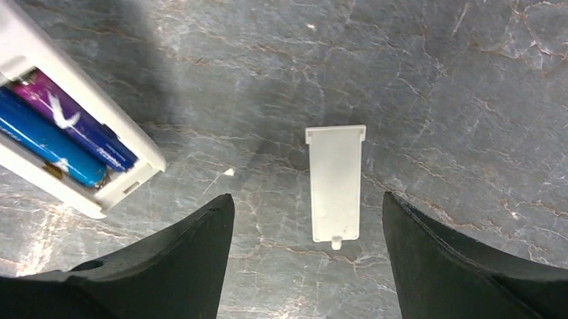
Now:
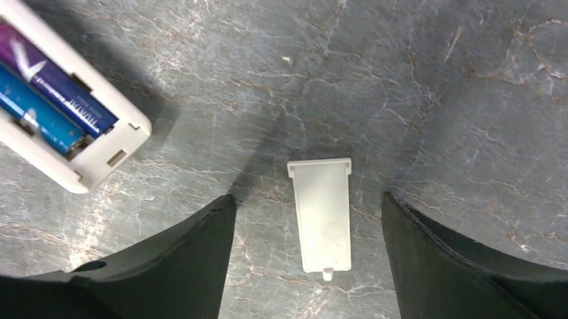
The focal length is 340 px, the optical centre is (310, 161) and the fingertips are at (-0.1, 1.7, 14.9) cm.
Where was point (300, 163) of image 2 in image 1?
[317, 128]
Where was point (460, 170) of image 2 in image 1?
[462, 139]
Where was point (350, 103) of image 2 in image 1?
[366, 72]
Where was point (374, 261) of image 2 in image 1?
[380, 230]
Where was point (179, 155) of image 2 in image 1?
[198, 120]
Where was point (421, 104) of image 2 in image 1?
[430, 75]
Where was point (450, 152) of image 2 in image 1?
[454, 121]
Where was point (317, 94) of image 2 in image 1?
[337, 62]
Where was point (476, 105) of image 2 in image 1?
[478, 77]
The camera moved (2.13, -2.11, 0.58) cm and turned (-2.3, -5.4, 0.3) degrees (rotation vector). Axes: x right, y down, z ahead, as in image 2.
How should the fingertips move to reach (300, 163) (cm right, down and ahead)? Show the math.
Match in image 1: (317, 128)
Lens distortion: small
With the camera's turn undone = (317, 128) rotated by (2.3, 5.4, -0.3) degrees = (349, 114)
Parallax in x = 349 - 300 = 49 px
Pixels from centre = 349 - 310 = 39 px
Depth = (focal length * move right - pixels from centre * move ahead) / parallax = (340 * 2.13 - 39 * 0.58) / 49 = (724.2 - 22.62) / 49 = 701.58 / 49 = 14.3 cm
Right of the camera = (x - centre x) * depth / focal length = (300 - 310) * 14.3 / 340 = -0.4 cm
Down from the camera = (y - centre y) * depth / focal length = (163 - 161) * 14.3 / 340 = 0.1 cm
Offset = (right, down, depth) - fingertips = (-0.4, 0.1, 14.3) - (-0.1, 1.7, 14.9) = (-0.3, -1.6, -0.6) cm
If I closed now, would that point be between the fingertips? maybe
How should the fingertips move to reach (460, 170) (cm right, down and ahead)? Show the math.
Match in image 1: (462, 139)
Lens distortion: small
With the camera's turn undone = (462, 139) rotated by (2.3, 5.4, -0.3) degrees = (503, 123)
Parallax in y = 123 - 170 = -47 px
Pixels from centre = 123 - 161 = -38 px
Depth = (focal length * move down - pixels from centre * move ahead) / parallax = (340 * (-2.11) - (-38) * 0.58) / (-47) = (-717.4 - (-22.04)) / (-47) = -695.36 / (-47) = 14.8 cm
Right of the camera = (x - centre x) * depth / focal length = (460 - 310) * 14.8 / 340 = 6.5 cm
Down from the camera = (y - centre y) * depth / focal length = (170 - 161) * 14.8 / 340 = 0.4 cm
Offset = (right, down, depth) - fingertips = (6.5, 0.4, 14.8) - (-0.1, 1.7, 14.9) = (6.6, -1.3, -0.1) cm
If I closed now, would that point be between the fingertips? no
